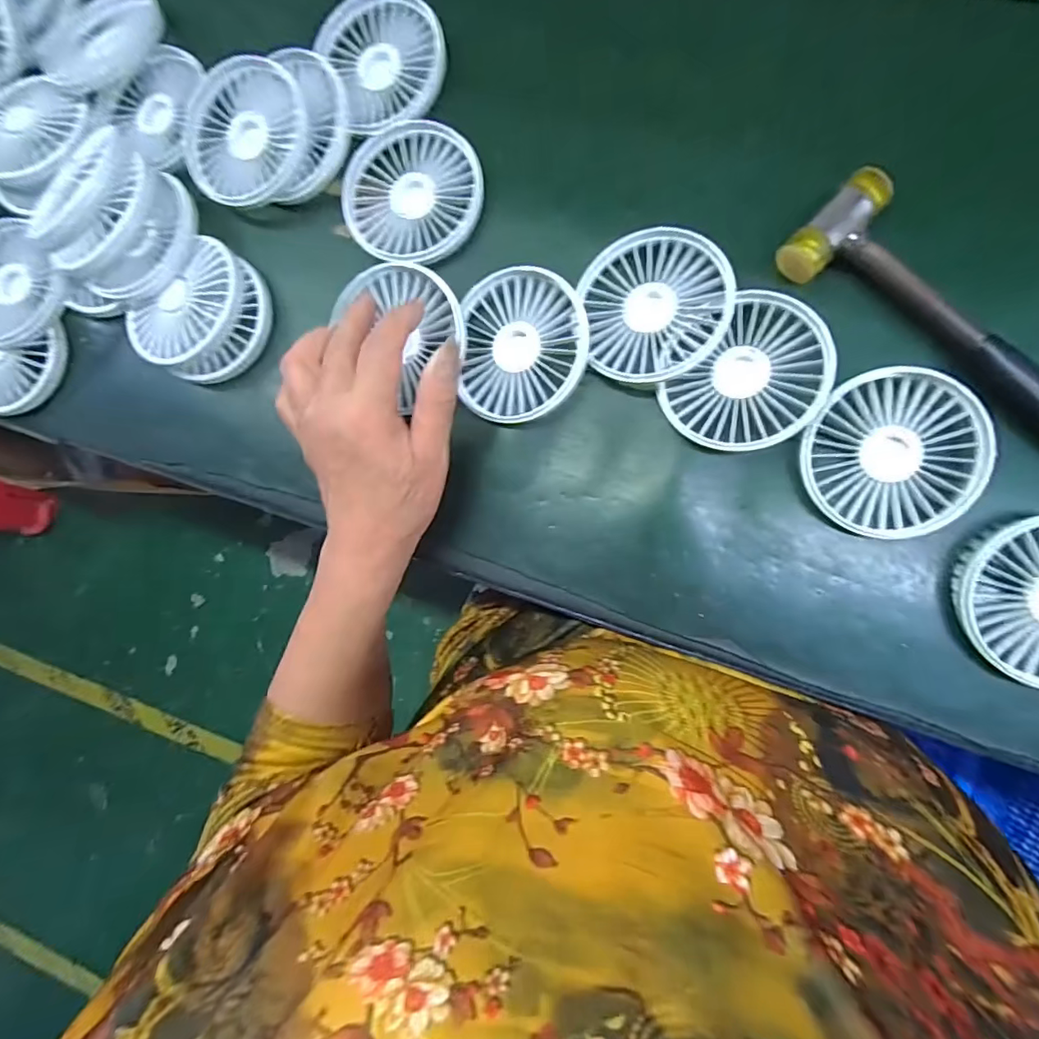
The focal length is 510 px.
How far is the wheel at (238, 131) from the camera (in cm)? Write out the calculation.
Edges: (246, 55), (246, 208)
Real size ≈ 9.9 cm
Apparent size = 208 − 55 = 153 px
Depth = focal length × real size / apparent size = 510 × 9.9 / 153 = 33.0 cm
